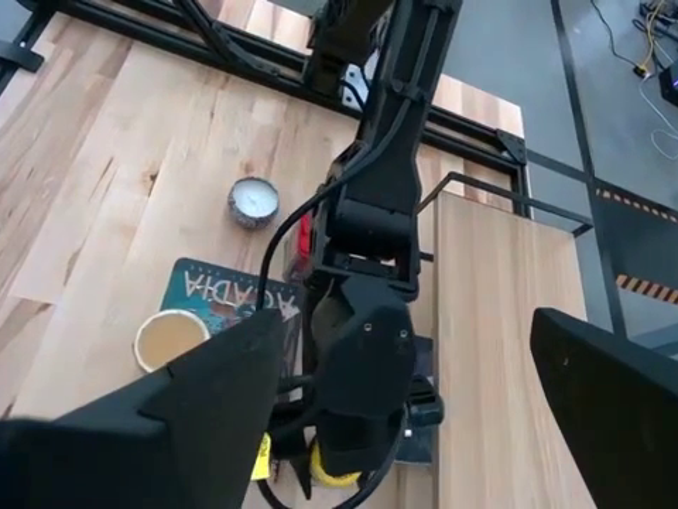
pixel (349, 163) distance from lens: 33 cm
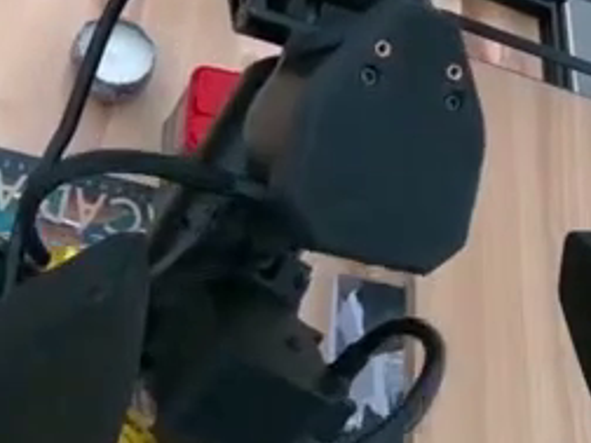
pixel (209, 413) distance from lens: 24 cm
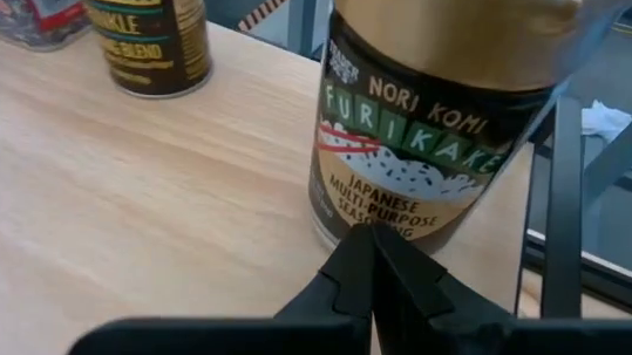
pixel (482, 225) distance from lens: 16 cm
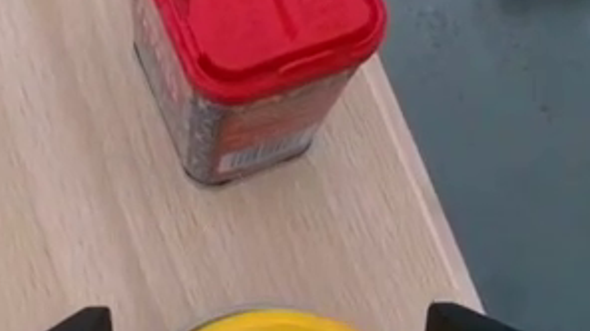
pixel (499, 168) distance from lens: 117 cm
